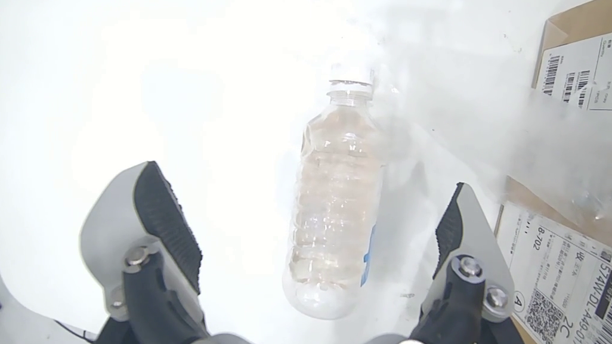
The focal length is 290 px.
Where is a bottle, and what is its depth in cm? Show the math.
Location: (343, 159)
Edge pixels: (320, 317), (355, 63)
Size in pixels = √((355 − 320)² + (317 − 63)²) = 256 px
Physical size ≈ 17.6 cm
Depth = focal length × physical size / size in pixels = 290 × 17.6 / 256 = 19.9 cm
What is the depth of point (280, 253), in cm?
26.6
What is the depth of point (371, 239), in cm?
20.6
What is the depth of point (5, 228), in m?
0.282
